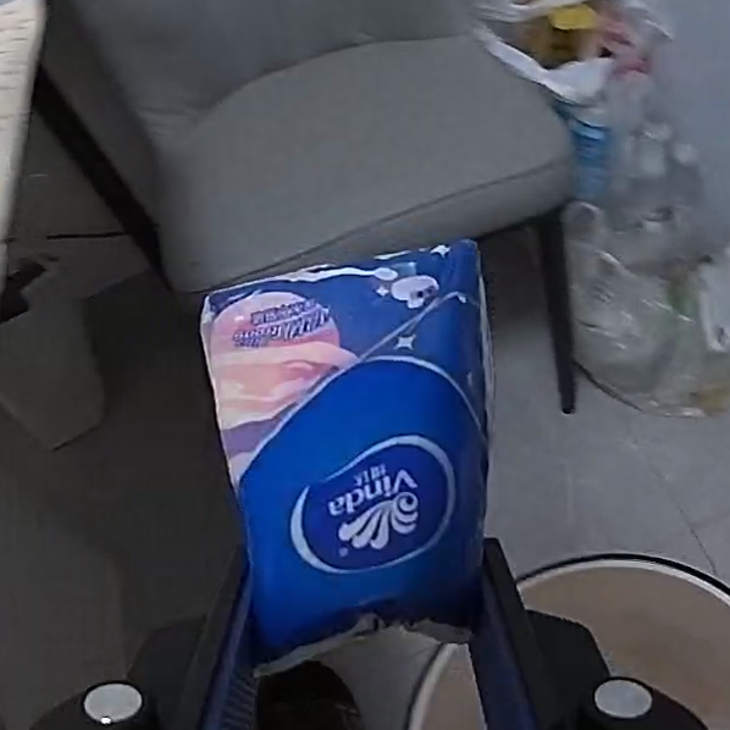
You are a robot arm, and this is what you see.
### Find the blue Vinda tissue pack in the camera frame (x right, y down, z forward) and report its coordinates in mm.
(-2, 1, 120)

